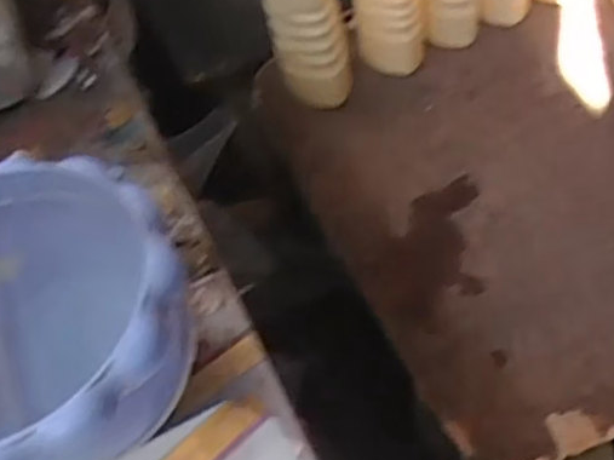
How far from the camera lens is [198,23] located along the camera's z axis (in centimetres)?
104.2

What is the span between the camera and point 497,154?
0.807m

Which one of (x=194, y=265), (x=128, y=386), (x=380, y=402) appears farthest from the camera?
(x=380, y=402)

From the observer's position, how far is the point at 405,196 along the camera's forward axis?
2.615ft

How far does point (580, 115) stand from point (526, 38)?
0.163 m

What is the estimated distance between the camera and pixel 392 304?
0.742 m

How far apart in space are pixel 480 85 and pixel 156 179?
50.0 centimetres

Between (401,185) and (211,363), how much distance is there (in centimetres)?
40.9

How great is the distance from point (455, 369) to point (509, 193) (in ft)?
0.696

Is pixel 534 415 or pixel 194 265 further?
pixel 534 415

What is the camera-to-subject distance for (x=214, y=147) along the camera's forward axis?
756 mm

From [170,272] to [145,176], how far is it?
18.3 cm

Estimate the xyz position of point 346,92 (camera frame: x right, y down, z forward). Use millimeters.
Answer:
(48, -165, 893)

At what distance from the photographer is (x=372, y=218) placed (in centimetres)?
78.4

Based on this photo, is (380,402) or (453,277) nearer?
(453,277)

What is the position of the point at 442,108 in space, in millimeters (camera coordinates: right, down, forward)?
(159, -143, 861)

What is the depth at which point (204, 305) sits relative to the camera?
46.9 cm

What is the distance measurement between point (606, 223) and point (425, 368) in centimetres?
24.4

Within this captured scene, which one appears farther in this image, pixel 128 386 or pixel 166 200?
pixel 166 200

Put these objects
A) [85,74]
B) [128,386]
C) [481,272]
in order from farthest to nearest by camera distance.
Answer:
[481,272] → [85,74] → [128,386]

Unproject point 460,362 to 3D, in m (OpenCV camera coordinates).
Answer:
(0.143, 0.123, 0.687)

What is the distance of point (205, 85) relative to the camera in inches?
38.56

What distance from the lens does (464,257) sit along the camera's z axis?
748 millimetres
